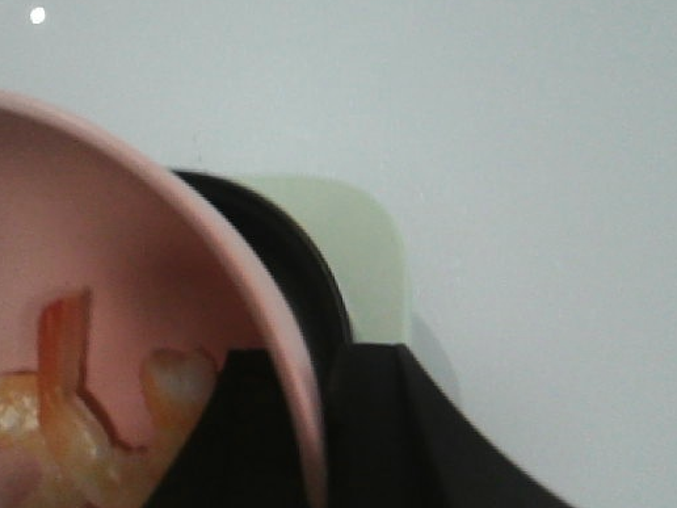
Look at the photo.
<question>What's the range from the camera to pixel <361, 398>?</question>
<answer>I'd estimate 9.8 cm.</answer>
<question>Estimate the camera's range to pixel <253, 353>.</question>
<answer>Somewhere near 11.0 cm.</answer>
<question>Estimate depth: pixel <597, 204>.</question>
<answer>30.2 cm, roughly.</answer>
